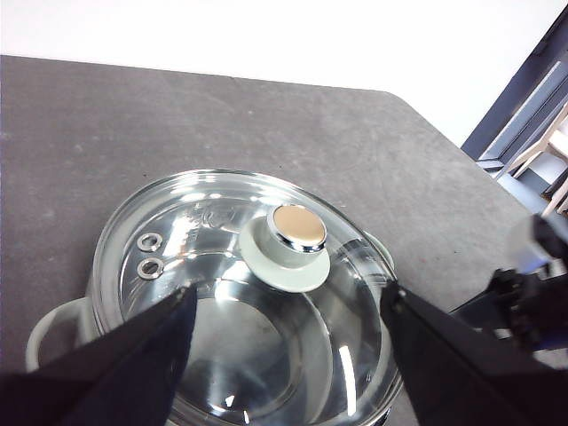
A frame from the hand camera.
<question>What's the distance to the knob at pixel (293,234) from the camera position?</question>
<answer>I'd estimate 25.6 cm.</answer>
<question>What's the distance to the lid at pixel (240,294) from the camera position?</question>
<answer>I'd estimate 40.7 cm.</answer>
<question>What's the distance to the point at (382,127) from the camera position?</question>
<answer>I'd estimate 93.4 cm.</answer>
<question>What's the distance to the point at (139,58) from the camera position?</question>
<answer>I'd estimate 70.0 cm.</answer>
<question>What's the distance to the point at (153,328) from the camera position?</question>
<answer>I'd estimate 9.7 cm.</answer>
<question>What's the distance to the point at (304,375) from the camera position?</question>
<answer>I'd estimate 37.5 cm.</answer>
